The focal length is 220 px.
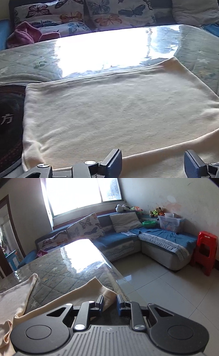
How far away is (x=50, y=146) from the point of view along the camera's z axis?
23.6 cm

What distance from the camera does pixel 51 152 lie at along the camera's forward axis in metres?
0.228

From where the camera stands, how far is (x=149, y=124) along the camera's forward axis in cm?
26.3

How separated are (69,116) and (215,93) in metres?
0.233

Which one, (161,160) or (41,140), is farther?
(41,140)

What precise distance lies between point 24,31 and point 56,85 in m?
1.266

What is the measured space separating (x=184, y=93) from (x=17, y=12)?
1.674 m

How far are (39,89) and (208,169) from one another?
0.300 metres

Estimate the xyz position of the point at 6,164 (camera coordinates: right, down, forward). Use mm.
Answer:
(-126, 85, 224)

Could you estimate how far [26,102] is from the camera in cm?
31.1

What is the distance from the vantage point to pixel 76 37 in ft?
1.951

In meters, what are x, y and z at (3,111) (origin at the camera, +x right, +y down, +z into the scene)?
(-0.172, 0.033, 0.314)

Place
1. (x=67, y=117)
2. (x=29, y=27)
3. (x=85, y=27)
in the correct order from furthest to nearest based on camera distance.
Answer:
(x=85, y=27), (x=29, y=27), (x=67, y=117)

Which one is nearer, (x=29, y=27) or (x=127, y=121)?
(x=127, y=121)

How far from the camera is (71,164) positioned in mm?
213

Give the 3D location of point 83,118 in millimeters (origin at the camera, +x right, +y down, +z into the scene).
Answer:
(-34, 38, 279)

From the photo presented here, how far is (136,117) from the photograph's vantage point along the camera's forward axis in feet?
0.903

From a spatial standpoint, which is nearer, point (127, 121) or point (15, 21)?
point (127, 121)

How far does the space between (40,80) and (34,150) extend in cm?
19.0

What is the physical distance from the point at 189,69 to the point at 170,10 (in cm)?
187.6

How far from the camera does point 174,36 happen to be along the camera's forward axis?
0.581 m

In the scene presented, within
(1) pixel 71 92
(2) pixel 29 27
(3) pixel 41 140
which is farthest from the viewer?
(2) pixel 29 27

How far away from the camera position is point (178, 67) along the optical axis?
1.282 ft
